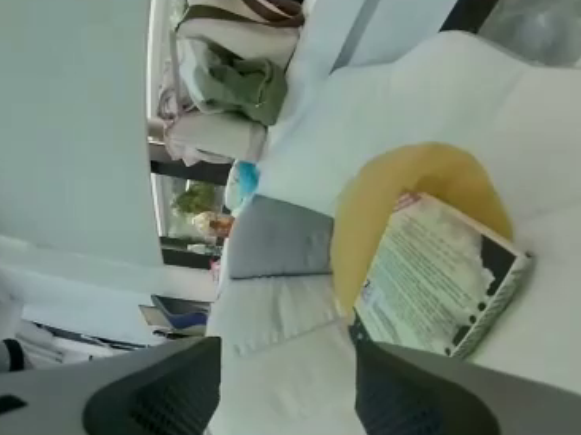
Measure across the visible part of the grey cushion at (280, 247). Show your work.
True size: about 19.5 cm
Opposite edges: (280, 200), (280, 277)
Size in pixels = 277 - 200 = 77 px
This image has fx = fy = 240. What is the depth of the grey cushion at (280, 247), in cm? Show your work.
Depth = focal length * true size / size in pixels = 240 * 19.5 / 77 = 60.8 cm
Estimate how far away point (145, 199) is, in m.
1.025
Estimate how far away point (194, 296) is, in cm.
155.7
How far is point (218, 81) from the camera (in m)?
0.417
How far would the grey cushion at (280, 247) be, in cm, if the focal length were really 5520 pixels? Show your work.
Depth = focal length * true size / size in pixels = 5520 * 19.5 / 77 = 1397.9 cm
